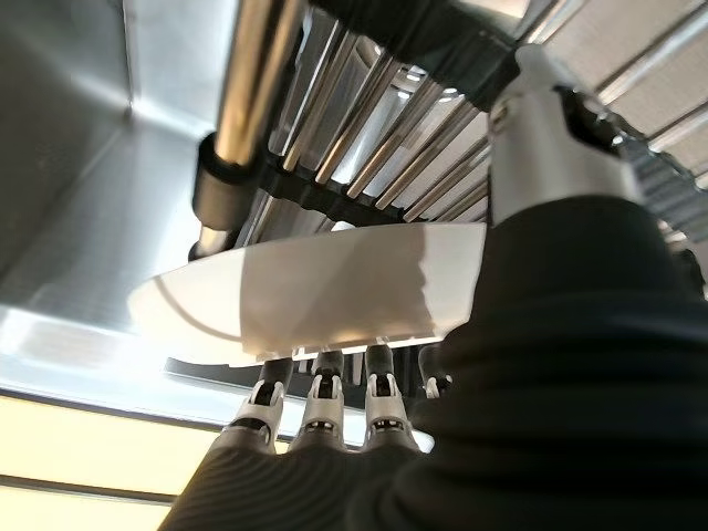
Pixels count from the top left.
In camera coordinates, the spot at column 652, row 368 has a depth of 43 mm.
